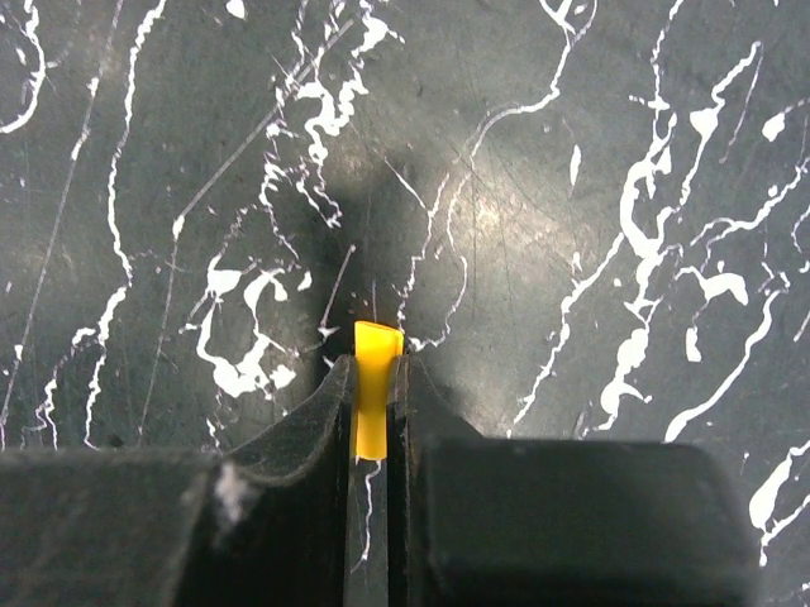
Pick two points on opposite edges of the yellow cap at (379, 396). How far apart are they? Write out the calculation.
Real span ≈ 4.2 cm
Edges: (379, 325), (379, 459)
Span in pixels = 459 - 325 = 134 px
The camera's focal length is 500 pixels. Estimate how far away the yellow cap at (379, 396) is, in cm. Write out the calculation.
Depth = focal length * real span / span in pixels = 500 * 4.2 / 134 = 15.7 cm
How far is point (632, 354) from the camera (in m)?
0.16
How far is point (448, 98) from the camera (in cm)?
13.8
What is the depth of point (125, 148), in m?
0.14
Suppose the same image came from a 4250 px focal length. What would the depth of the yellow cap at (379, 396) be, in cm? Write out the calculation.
Depth = focal length * real span / span in pixels = 4250 * 4.2 / 134 = 133.2 cm
